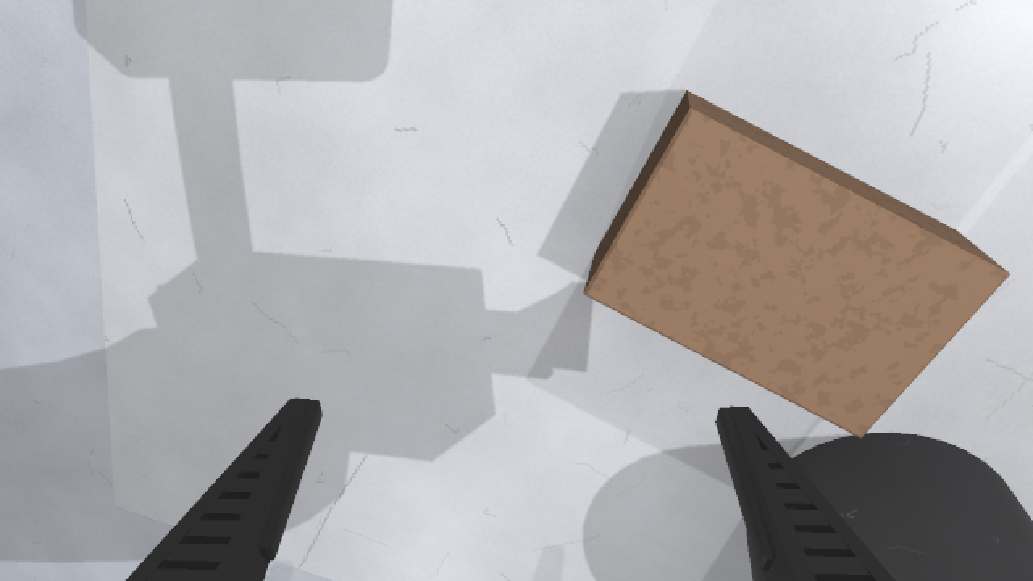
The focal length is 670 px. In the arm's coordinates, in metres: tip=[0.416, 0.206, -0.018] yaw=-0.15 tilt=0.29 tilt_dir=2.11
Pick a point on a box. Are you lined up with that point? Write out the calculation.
Box: pixel (786, 268)
Spot straight below the gripper: (569, 268)
Error right in the image ≈ 0.049 m
Error up in the image ≈ 0.017 m
Image right, in the arm's axes = (cos(yaw), sin(yaw)) = (cos(-0.15), sin(-0.15)) = (0.989, -0.149)
Image up, in the arm's axes = (-sin(yaw), cos(yaw)) = (0.149, 0.989)
Move = error right × image right + error up × image up = 0.049 × (0.989, -0.149) + 0.017 × (0.149, 0.989) = (0.051, 0.010) m
Target = tip + move = (0.416, 0.206) + (0.051, 0.010) = (0.467, 0.216) m
Distance to move = √(0.051² + 0.010²) = 0.052 m
Lined up (within 0.02 m)? 0.052 ≥ 0.02, so no
